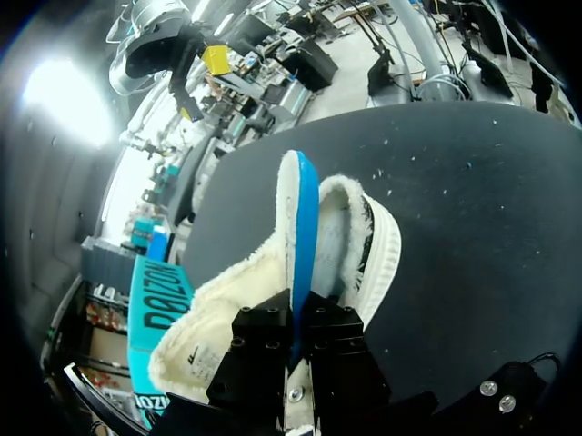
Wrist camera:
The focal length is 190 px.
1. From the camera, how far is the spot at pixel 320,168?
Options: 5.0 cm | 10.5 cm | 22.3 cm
22.3 cm
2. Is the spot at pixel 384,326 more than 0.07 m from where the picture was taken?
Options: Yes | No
Yes
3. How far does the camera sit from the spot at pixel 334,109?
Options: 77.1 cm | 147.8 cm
147.8 cm
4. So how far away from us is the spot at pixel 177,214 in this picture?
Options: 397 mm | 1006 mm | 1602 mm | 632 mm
1006 mm
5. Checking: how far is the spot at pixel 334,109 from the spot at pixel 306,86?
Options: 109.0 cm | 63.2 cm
63.2 cm
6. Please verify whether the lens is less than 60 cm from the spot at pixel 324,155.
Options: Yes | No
Yes
